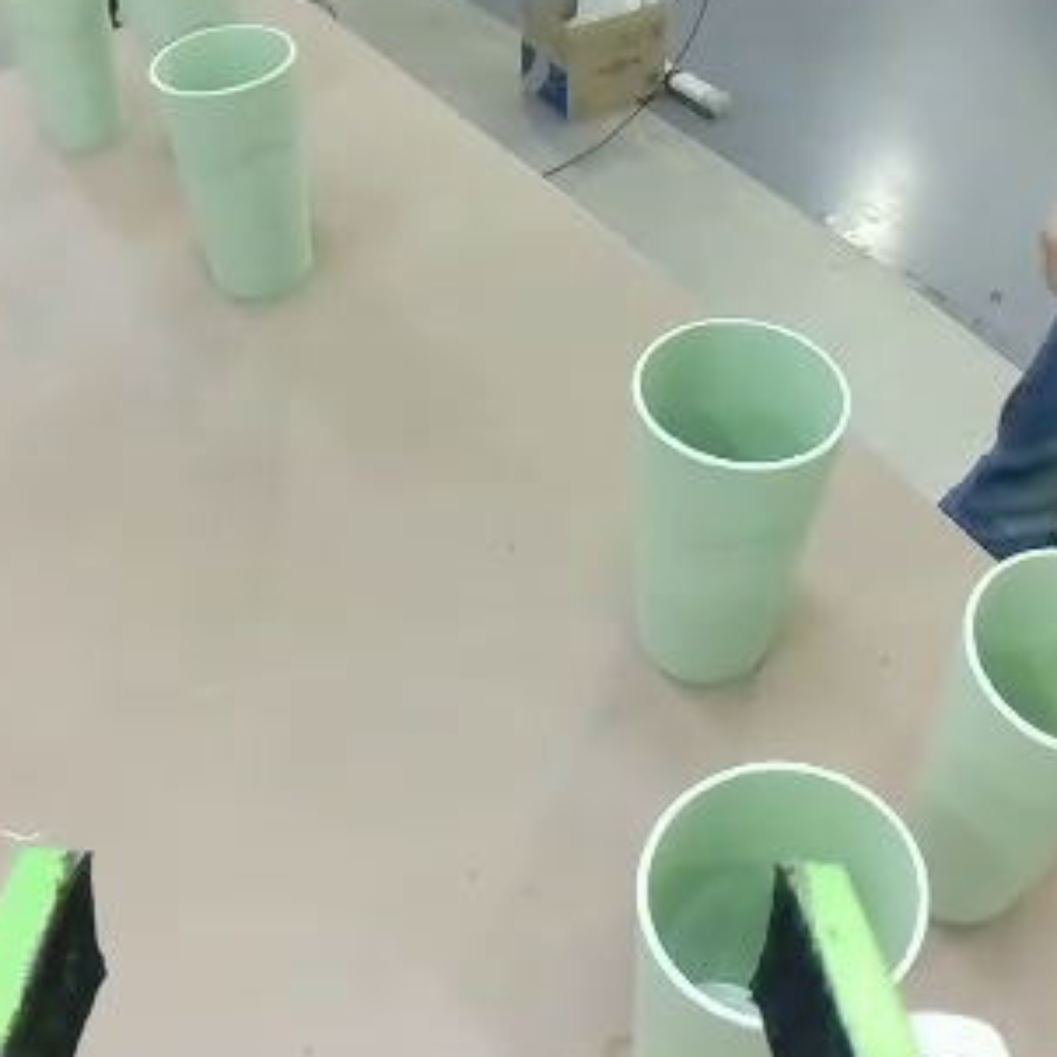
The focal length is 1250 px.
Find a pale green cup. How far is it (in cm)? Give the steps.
Position in the image: (740, 400)
Endpoints: (638, 502), (820, 502)
Size in pixels = 820 − 638 = 182 px
Actual size ≈ 7.5 cm
Distance = focal length × actual size ÷ size in pixels = 1250 × 7.5 ÷ 182 = 51.5 cm
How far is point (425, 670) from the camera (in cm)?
60.4
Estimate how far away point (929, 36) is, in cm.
267.2
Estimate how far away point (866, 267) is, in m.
2.12
